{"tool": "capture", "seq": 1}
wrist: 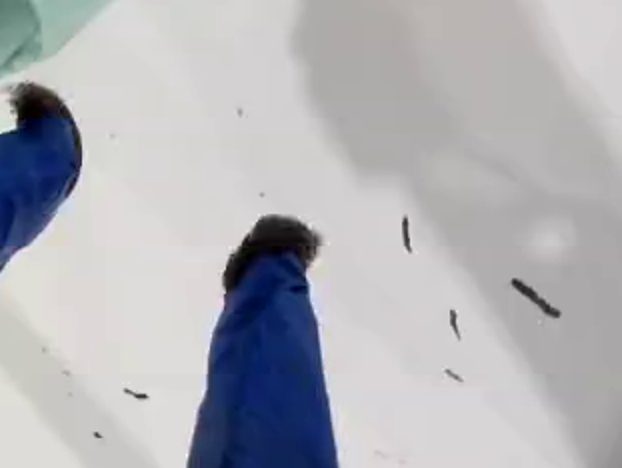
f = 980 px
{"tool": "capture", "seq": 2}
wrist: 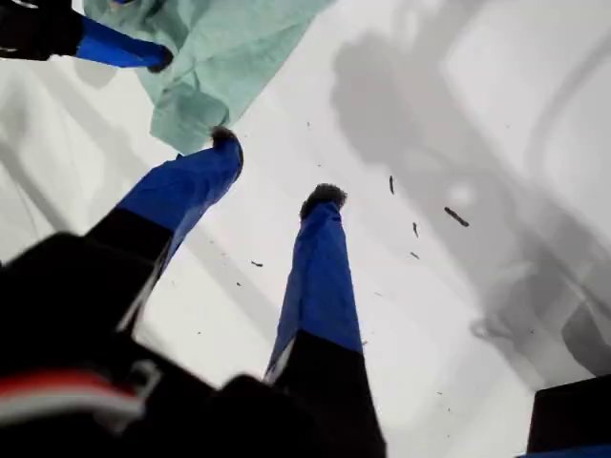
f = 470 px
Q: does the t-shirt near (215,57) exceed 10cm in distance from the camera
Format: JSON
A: {"answer": true}
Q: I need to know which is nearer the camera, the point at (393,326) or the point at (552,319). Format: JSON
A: {"answer": "point at (552,319)"}
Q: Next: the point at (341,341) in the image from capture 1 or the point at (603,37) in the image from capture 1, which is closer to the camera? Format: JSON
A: {"answer": "point at (603,37) in the image from capture 1"}
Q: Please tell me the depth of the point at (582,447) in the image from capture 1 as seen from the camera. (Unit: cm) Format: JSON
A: {"answer_cm": 28.4}
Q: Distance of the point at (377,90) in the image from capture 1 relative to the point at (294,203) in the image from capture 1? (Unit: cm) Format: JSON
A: {"answer_cm": 4.5}
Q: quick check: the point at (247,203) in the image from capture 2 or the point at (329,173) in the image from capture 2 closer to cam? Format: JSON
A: {"answer": "point at (329,173) in the image from capture 2"}
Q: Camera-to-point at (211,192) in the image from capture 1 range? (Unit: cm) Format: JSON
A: {"answer_cm": 32.2}
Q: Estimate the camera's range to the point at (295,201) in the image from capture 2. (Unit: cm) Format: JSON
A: {"answer_cm": 31.8}
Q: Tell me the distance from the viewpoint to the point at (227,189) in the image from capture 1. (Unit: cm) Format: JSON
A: {"answer_cm": 31.9}
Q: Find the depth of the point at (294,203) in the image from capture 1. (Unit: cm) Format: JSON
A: {"answer_cm": 30.8}
